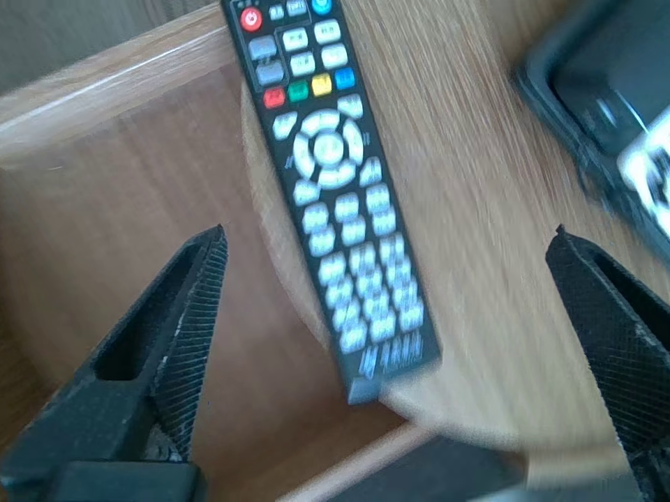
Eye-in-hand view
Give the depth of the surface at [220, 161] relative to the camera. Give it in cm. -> 29.9cm.
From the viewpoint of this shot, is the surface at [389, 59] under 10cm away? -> No.
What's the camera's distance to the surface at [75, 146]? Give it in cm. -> 28.6cm.
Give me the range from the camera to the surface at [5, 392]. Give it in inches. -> 10.1in.
